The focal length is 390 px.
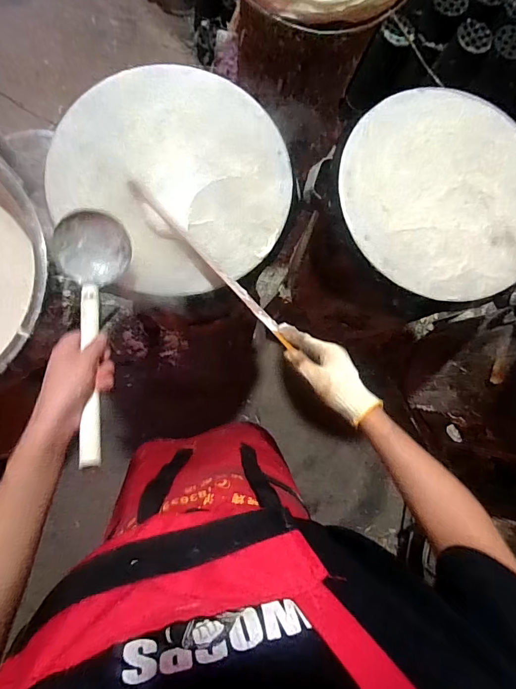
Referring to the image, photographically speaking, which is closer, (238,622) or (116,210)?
(238,622)

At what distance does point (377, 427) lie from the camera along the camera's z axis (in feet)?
1.641

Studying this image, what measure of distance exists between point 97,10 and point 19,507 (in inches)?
73.27

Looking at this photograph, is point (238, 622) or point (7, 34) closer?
point (238, 622)

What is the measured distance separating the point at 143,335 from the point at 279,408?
1.847ft

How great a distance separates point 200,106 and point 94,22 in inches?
51.39

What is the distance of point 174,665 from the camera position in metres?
0.244

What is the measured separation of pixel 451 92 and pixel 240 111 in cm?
38.5

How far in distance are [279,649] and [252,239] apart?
0.519m

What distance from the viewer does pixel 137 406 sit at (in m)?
1.421

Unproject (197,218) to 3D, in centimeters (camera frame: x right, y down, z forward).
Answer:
(-9.4, -19.7, 61.0)

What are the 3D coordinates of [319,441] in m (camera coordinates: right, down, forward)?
(0.228, 0.361, 1.453)

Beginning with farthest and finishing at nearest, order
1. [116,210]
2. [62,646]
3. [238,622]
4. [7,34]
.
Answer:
[7,34], [116,210], [238,622], [62,646]

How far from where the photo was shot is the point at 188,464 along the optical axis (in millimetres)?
679

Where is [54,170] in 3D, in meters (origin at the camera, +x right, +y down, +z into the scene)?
(-0.312, -0.266, 0.595)

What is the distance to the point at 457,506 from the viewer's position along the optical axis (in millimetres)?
434

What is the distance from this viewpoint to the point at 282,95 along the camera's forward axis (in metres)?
0.889

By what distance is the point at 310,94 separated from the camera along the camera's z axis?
85.7cm

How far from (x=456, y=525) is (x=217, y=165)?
59.3 centimetres

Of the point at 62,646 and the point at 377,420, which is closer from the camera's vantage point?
the point at 62,646

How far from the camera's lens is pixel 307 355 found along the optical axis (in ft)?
1.819

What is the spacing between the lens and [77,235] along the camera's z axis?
51.3 centimetres

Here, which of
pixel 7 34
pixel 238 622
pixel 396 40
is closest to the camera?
pixel 238 622
